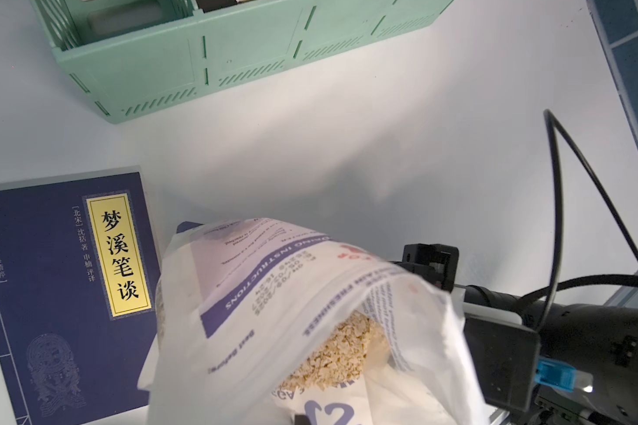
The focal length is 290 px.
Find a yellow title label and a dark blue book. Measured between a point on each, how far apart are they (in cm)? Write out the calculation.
Yellow title label: pixel (120, 263), depth: about 24.5 cm
Dark blue book: pixel (59, 241), depth: about 23.4 cm
Difference across the image: about 4.6 cm
Depth difference = 24.5 - 23.4 = 1.1 cm
Straight-line distance = sqrt(difference across the image^2 + depth difference^2) = sqrt(4.6^2 + 1.1^2) = 4.7 cm
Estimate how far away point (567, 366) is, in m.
0.156
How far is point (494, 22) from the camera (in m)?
0.325
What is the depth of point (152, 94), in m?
0.220
